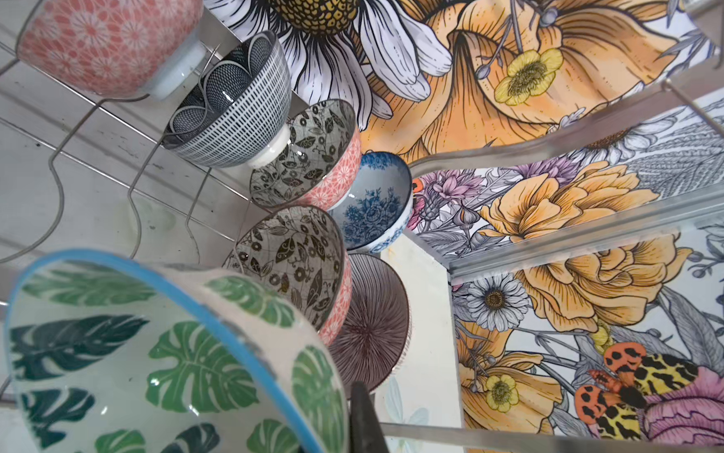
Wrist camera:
Range to the green leaf bowl at pixel [160, 364]? No need to be exact. Reply in plain English.
Answer:
In camera coordinates, the green leaf bowl at pixel [160, 364] has a depth of 108mm.
Between the surface at [656, 63] and the surface at [166, 424], which is at greater depth? Reply in plain English.
Answer:
Measured from the camera, the farther of the surface at [656, 63] and the surface at [166, 424] is the surface at [656, 63].
What's the distance to the surface at [560, 433] from the camera position? No need to be exact. Reply in plain English.
Answer:
In camera coordinates, the surface at [560, 433] has a depth of 449mm.
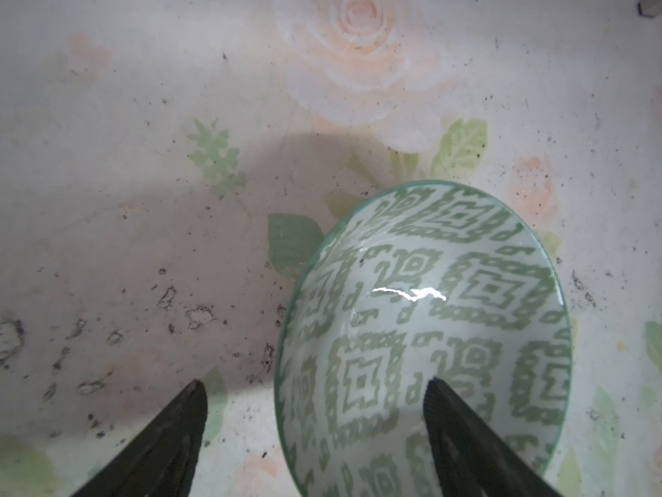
Range to the geometric bowl at pixel [425, 310]? No need to be exact. Reply in plain English.
Answer:
In camera coordinates, the geometric bowl at pixel [425, 310] has a depth of 149mm.
Between the surface at [379, 73] and the surface at [147, 148], which is at greater depth? Reply in plain English.
Answer:
Measured from the camera, the farther of the surface at [379, 73] and the surface at [147, 148] is the surface at [379, 73].
What's the distance to the surface at [571, 74] from the camera position? No need to be exact. Reply in plain English.
Answer:
In camera coordinates, the surface at [571, 74] has a depth of 209mm.
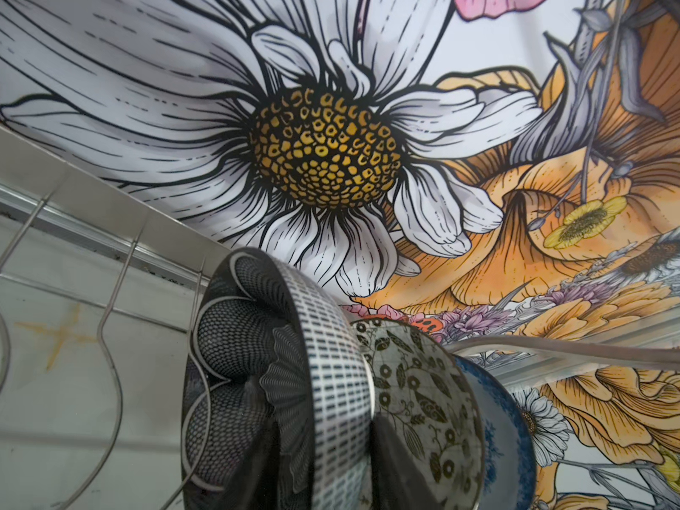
Range to the blue-and-white bowl at pixel [502, 424]? No need to be exact. Reply in plain English.
Answer:
In camera coordinates, the blue-and-white bowl at pixel [502, 424] has a depth of 202mm.
Between the surface at [452, 313] and the racked floral bowl at pixel [418, 398], which is at greater depth? Reply in plain English.
Answer:
Measured from the camera, the farther of the surface at [452, 313] and the racked floral bowl at pixel [418, 398] is the surface at [452, 313].
What's the distance to the surface at [479, 384] from the camera position? No need to be exact. Reply in plain English.
Answer:
In camera coordinates, the surface at [479, 384] has a depth of 216mm.
